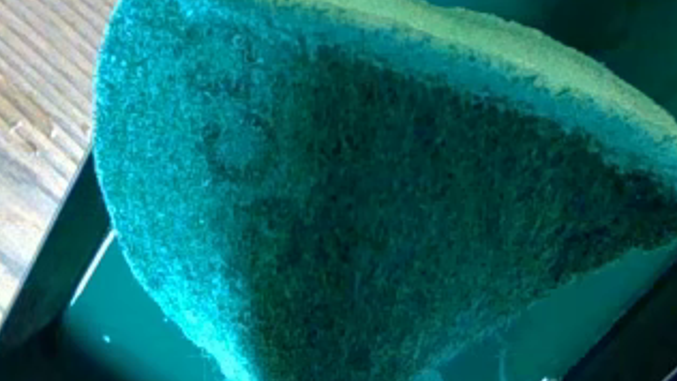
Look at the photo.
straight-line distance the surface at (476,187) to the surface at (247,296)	1.1 in
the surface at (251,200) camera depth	3.0 in
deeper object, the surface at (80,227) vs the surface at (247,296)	The surface at (80,227)
